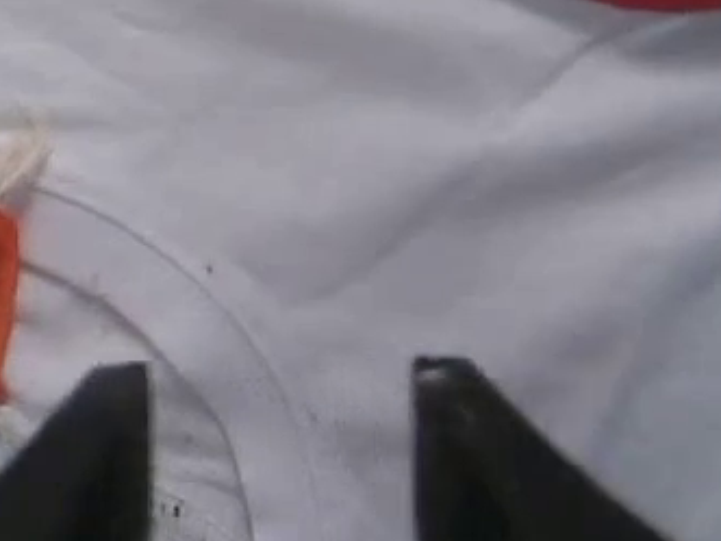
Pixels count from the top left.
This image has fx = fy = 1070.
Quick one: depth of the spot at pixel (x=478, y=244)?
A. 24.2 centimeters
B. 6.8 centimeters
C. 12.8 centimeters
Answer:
A
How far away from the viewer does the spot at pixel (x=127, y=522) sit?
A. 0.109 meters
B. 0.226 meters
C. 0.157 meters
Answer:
A
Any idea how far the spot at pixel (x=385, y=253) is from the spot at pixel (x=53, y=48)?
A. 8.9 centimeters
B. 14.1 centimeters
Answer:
A
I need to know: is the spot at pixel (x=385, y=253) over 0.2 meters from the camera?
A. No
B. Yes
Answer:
B
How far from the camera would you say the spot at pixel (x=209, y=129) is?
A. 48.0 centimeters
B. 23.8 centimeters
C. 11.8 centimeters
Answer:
B
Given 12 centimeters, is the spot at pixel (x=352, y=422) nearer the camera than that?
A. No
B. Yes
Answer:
A
